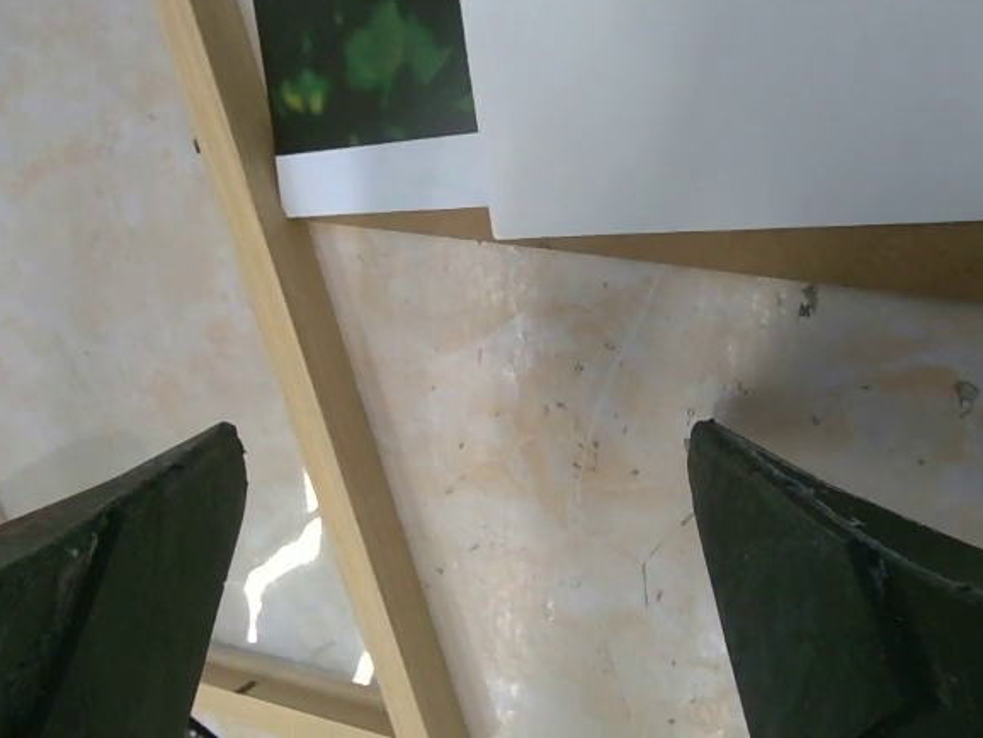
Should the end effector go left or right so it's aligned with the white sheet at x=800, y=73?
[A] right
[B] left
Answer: A
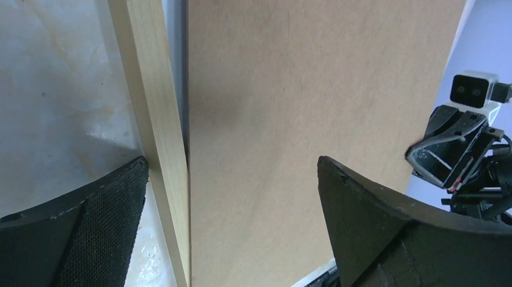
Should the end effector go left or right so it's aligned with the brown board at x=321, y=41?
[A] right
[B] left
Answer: A
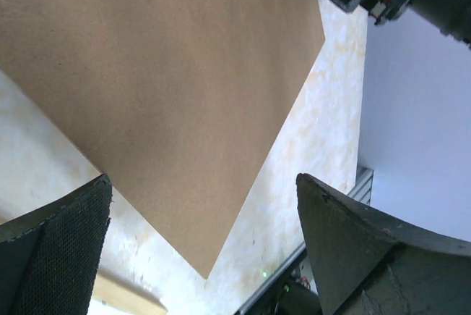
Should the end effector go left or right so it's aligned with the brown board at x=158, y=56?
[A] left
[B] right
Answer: A
